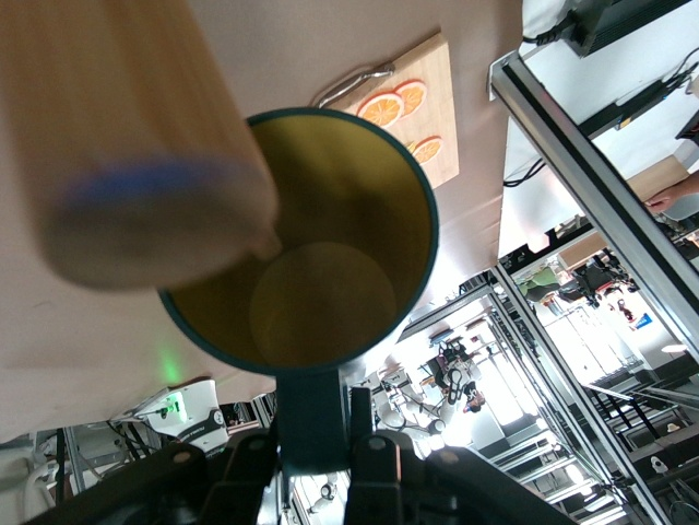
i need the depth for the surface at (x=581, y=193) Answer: Around 50 cm.
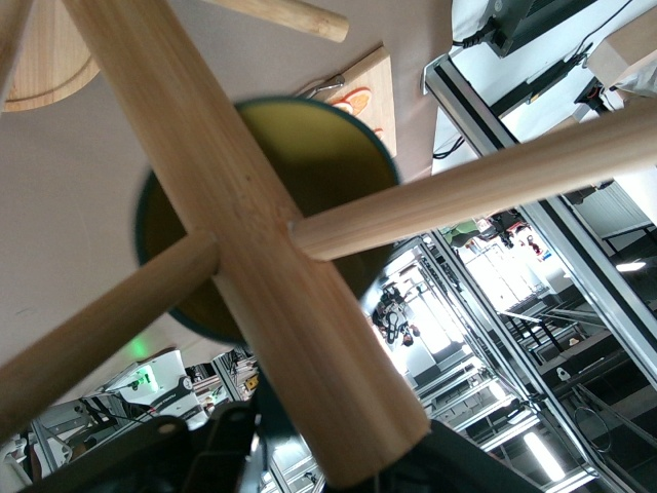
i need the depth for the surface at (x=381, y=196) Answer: Around 8 cm.
